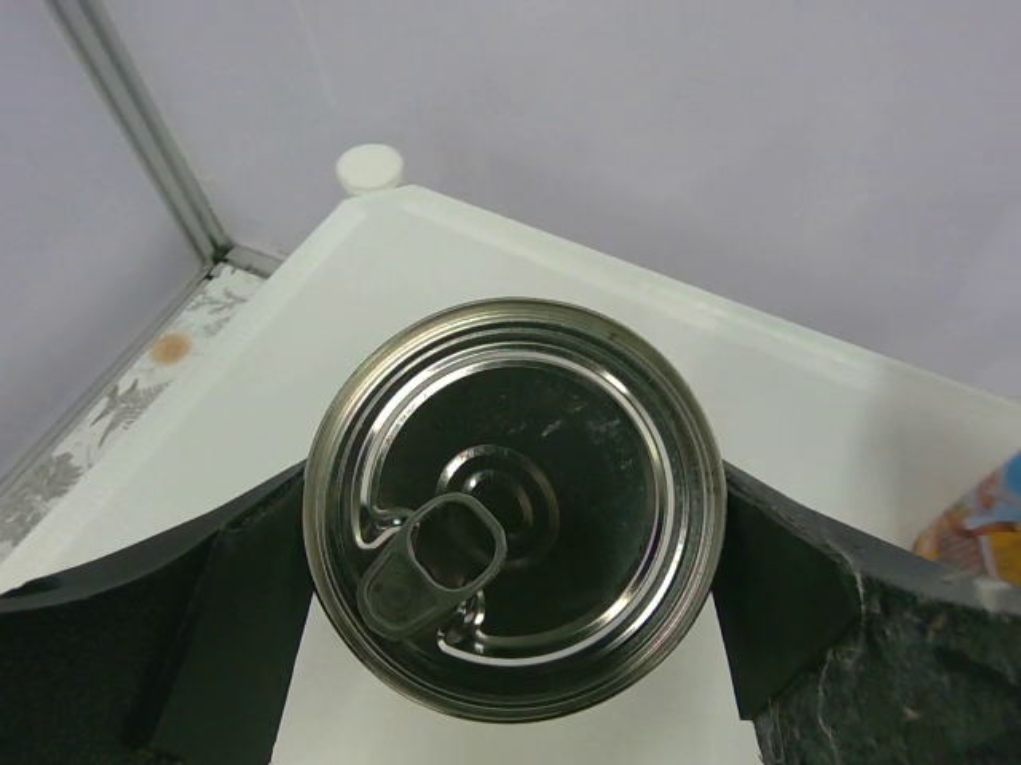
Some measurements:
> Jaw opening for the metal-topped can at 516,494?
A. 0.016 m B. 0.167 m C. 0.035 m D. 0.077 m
D
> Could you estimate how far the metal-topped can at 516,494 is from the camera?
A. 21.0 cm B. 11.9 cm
B
